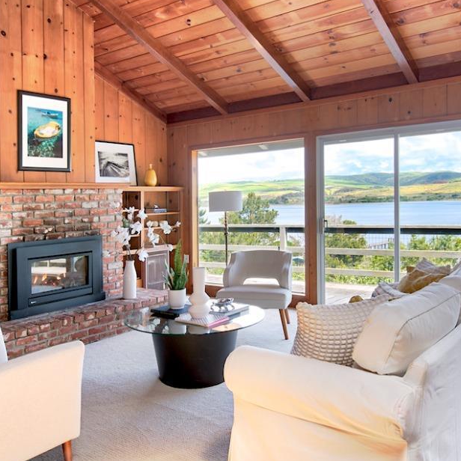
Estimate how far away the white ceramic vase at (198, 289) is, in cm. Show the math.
Edges: (201, 266), (198, 318)
Real size ≈ 36.1 cm
Size in the image = √((201 − 198)² + (318 − 266)²) = 52 px
Focal length ≈ 510 px
Distance from the camera = focal length × real size ÷ size in the image = 510 × 36.1 ÷ 52 = 354.1 cm
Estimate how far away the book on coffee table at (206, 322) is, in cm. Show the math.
Edges: (175, 319), (230, 320)
Real size ≈ 37.4 cm
Size in the image = √((230 − 175)² + (320 − 319)²) = 55 px
Distance from the camera = focal length × real size ÷ size in the image = 510 × 37.4 ÷ 55 = 346.8 cm
